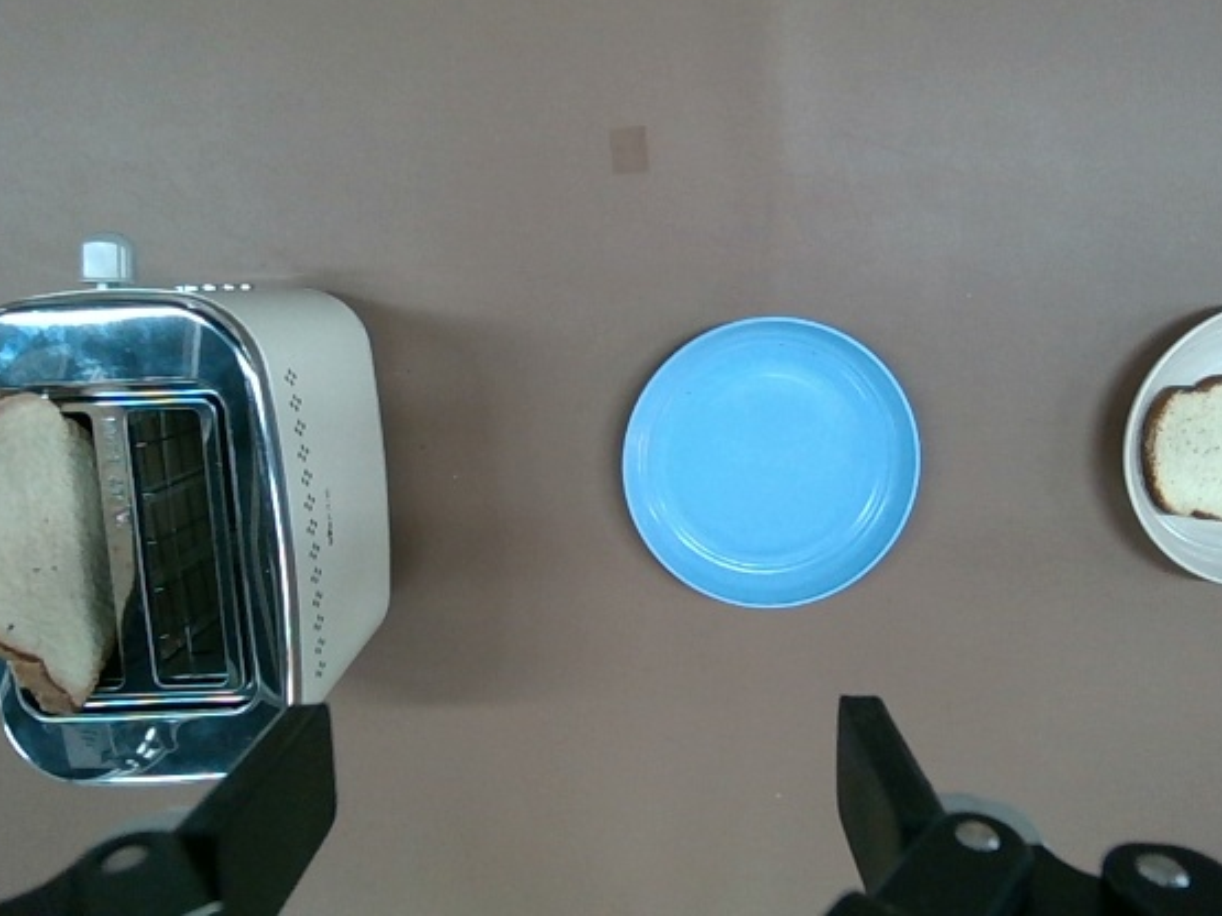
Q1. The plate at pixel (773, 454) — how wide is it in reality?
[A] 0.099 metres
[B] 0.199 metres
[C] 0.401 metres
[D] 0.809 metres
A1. [B] 0.199 metres

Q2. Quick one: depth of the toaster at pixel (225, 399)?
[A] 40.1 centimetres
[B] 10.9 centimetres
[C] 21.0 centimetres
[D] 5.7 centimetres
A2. [A] 40.1 centimetres

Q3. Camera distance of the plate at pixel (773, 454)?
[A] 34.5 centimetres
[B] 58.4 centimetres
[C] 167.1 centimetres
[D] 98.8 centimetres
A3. [B] 58.4 centimetres

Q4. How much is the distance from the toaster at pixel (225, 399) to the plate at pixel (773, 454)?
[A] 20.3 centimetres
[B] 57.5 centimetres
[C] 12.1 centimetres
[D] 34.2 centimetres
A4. [D] 34.2 centimetres

